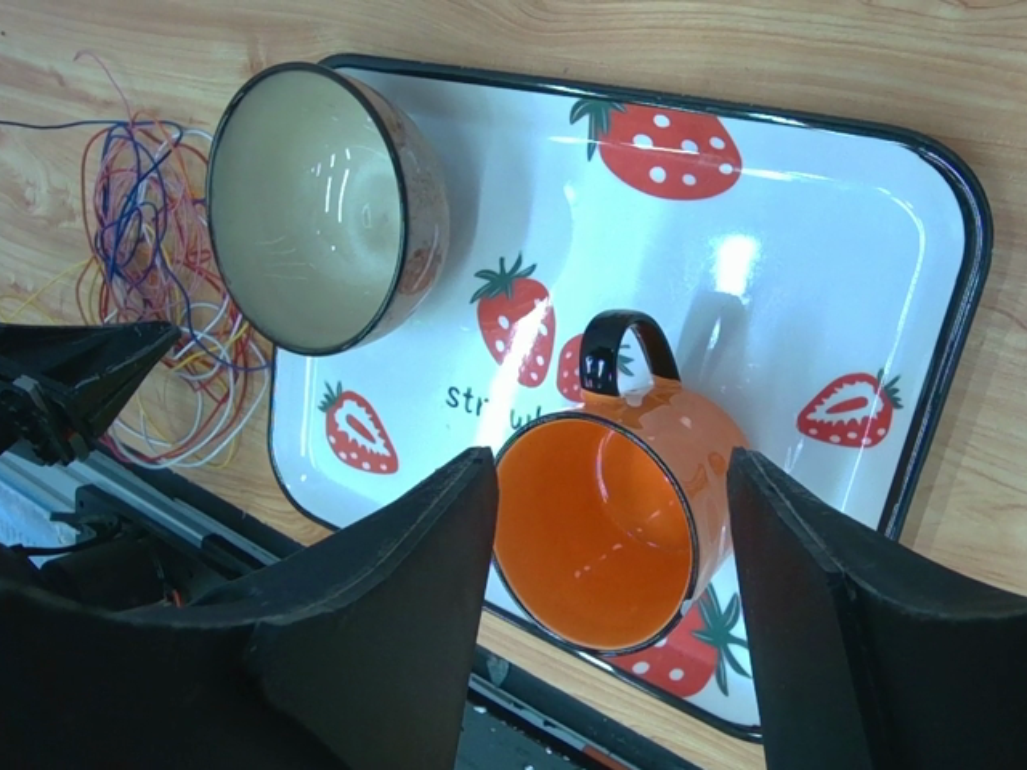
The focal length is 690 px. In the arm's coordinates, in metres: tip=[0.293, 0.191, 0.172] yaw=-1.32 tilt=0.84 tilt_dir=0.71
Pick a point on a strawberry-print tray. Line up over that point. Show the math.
Strawberry-print tray: at (780, 228)
Spot straight below the gripper: (783, 370)
Error right in the picture ~ -0.003 m
Error up in the picture ~ 0.058 m
Picture right, in the arm's axes = (cos(yaw), sin(yaw)) = (cos(-1.32), sin(-1.32)) = (0.248, -0.969)
Picture up, in the arm's axes = (-sin(yaw), cos(yaw)) = (0.969, 0.248)
Move = error right * picture right + error up * picture up = -0.003 * (0.248, -0.969) + 0.058 * (0.969, 0.248) = (0.055, 0.017) m
Goal = tip + move = (0.293, 0.191) + (0.055, 0.017) = (0.348, 0.208) m
Distance to move = sqrt(0.055**2 + 0.017**2) = 0.058 m
Lined up to begin with (within 0.02 m)? 0.058 >= 0.02, so no
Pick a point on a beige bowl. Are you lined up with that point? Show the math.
Beige bowl: at (329, 212)
Spot straight below the gripper: (783, 370)
Error right in the picture ~ -0.234 m
Error up in the picture ~ 0.074 m
Picture right, in the arm's axes = (cos(yaw), sin(yaw)) = (cos(-1.32), sin(-1.32)) = (0.248, -0.969)
Picture up, in the arm's axes = (-sin(yaw), cos(yaw)) = (0.969, 0.248)
Move = error right * picture right + error up * picture up = -0.234 * (0.248, -0.969) + 0.074 * (0.969, 0.248) = (0.014, 0.245) m
Goal = tip + move = (0.293, 0.191) + (0.014, 0.245) = (0.307, 0.436) m
Distance to move = sqrt(0.014**2 + 0.245**2) = 0.245 m
Lined up (within 0.02 m)? 0.245 >= 0.02, so no
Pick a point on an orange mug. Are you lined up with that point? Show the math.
Orange mug: at (613, 512)
Spot straight below the gripper: (783, 370)
Error right in the picture ~ -0.076 m
Error up in the picture ~ -0.070 m
Picture right, in the arm's axes = (cos(yaw), sin(yaw)) = (cos(-1.32), sin(-1.32)) = (0.248, -0.969)
Picture up, in the arm's axes = (-sin(yaw), cos(yaw)) = (0.969, 0.248)
Move = error right * picture right + error up * picture up = -0.076 * (0.248, -0.969) + (-0.070) * (0.969, 0.248) = (-0.087, 0.056) m
Goal = tip + move = (0.293, 0.191) + (-0.087, 0.056) = (0.206, 0.247) m
Distance to move = sqrt((-0.087)**2 + 0.056**2) = 0.103 m
Lined up (within 0.02 m)? 0.103 >= 0.02, so no
